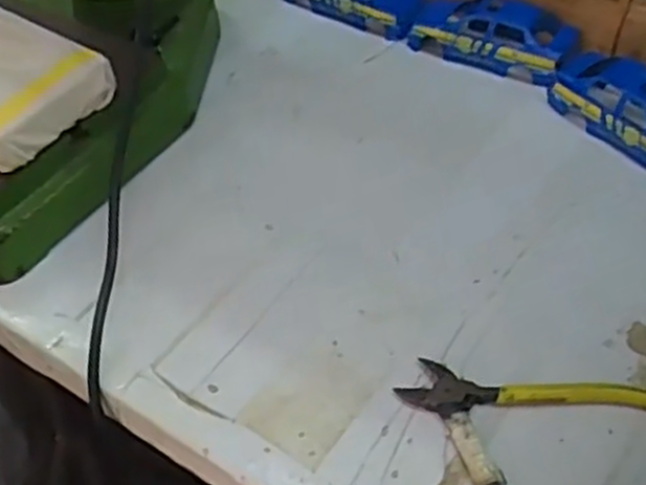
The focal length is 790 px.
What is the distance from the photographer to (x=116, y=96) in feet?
1.790

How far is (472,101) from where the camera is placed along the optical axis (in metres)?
0.596

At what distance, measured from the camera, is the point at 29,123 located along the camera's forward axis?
1.620 feet

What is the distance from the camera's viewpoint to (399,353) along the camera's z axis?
0.448m

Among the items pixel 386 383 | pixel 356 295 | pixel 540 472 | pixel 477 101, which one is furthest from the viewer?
pixel 477 101

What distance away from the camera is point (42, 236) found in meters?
0.512

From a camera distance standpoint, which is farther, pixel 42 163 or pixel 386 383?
pixel 42 163

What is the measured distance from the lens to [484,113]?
58.4 centimetres

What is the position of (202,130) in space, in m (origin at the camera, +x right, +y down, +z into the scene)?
(-0.088, -0.081, 0.594)

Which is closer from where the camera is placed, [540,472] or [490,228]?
[540,472]

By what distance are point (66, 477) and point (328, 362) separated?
0.256 meters

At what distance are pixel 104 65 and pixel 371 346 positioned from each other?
0.835 ft

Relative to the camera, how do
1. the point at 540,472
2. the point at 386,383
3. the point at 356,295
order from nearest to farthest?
the point at 540,472, the point at 386,383, the point at 356,295

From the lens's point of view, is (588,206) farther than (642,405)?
Yes

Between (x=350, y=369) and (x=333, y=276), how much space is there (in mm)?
70

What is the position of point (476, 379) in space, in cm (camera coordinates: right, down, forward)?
(8.5, 7.6, 43.0)

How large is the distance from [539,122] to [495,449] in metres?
0.261

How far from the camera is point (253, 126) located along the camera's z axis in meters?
0.596

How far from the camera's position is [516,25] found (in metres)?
0.597

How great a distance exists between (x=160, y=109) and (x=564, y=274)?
11.74 inches

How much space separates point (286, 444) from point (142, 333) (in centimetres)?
11.5

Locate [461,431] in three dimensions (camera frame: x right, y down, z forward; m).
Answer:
(0.072, 0.098, 0.404)

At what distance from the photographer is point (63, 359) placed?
0.465 m
